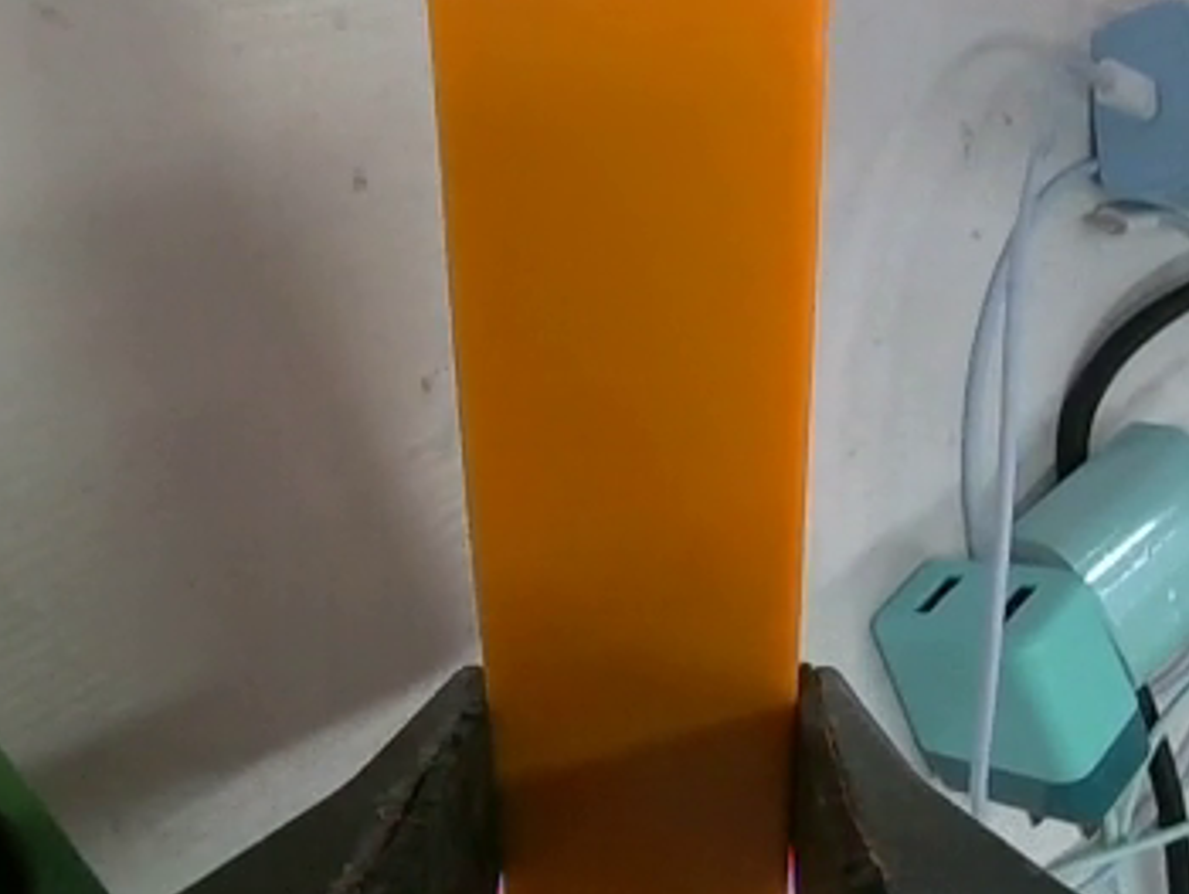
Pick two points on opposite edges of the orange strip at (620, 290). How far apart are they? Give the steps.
Physical size: about 3.0 cm
Edge pixels: (453, 290), (810, 290)
Apparent size = 810 - 453 = 357 px
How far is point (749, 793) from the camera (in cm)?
13.8
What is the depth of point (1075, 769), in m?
0.248
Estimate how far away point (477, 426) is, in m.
0.118
